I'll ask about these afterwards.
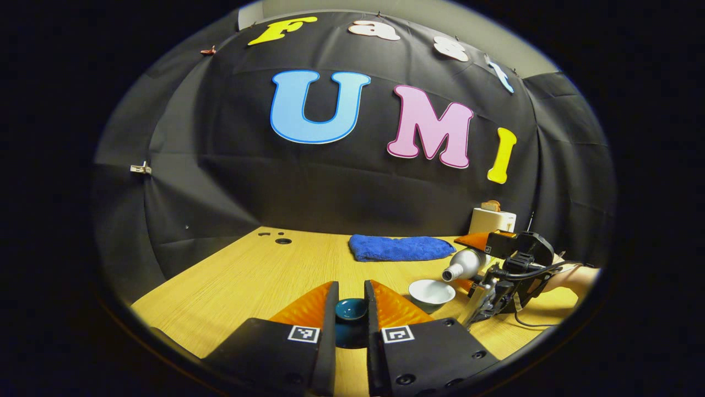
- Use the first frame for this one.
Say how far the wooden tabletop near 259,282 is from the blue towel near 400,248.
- 15.0 inches
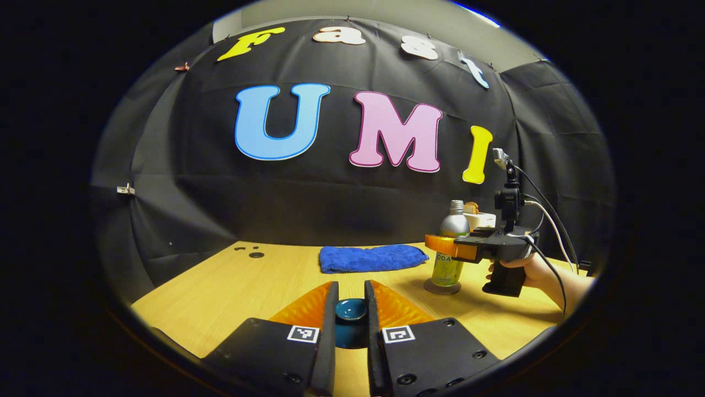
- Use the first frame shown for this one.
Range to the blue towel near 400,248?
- 18.8 inches
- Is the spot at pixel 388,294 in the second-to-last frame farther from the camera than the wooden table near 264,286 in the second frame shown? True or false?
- false
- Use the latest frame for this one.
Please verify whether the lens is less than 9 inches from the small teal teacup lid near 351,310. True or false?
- true
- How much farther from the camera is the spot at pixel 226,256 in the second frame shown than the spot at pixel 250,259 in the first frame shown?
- 3.1 inches
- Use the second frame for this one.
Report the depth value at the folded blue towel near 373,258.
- 19.5 inches
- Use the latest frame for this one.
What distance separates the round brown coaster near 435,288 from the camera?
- 12.7 inches
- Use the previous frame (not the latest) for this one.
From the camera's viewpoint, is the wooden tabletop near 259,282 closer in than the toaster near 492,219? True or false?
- true
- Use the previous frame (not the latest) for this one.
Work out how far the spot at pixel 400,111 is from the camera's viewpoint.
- 20.4 inches
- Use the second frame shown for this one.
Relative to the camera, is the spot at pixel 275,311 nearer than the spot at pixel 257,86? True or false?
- true
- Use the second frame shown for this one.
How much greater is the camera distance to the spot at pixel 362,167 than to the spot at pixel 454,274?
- 11.9 inches
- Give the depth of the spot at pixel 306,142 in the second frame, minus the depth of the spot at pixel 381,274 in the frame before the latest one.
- 5.6 inches
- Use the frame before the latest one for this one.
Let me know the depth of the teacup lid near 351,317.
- 3.6 inches
